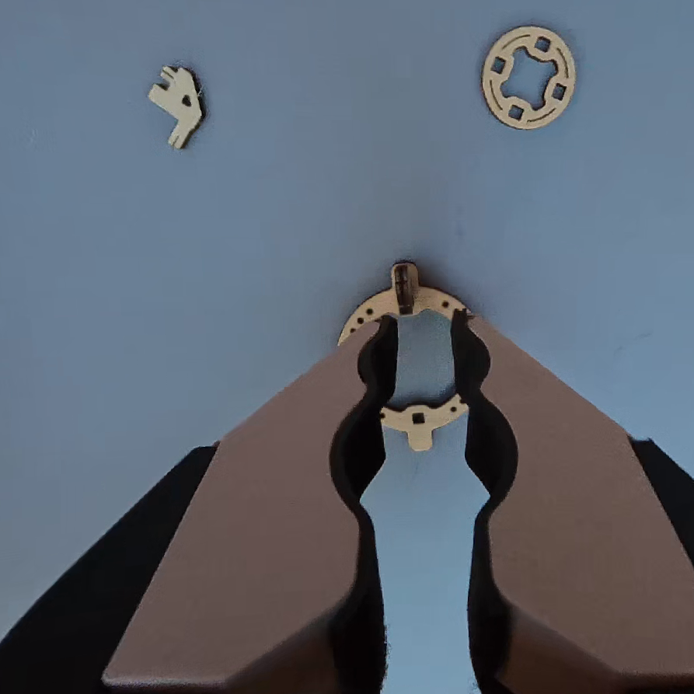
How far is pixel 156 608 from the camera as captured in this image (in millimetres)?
73

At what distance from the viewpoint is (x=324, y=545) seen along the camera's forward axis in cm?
7.9

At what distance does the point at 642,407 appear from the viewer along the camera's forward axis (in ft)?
0.55

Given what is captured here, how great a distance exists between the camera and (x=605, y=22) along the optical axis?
142 mm

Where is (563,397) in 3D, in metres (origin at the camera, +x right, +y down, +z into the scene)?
(0.038, 0.009, 0.101)

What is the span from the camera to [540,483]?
8.4cm

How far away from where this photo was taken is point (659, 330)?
160mm

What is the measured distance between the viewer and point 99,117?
0.16 metres

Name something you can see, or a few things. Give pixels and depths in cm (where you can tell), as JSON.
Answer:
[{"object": "small disc", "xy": [528, 75], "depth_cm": 14.7}, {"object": "ring", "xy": [418, 410]}]

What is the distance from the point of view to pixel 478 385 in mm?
105

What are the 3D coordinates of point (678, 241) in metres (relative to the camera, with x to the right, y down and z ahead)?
(0.088, -0.027, 0.154)
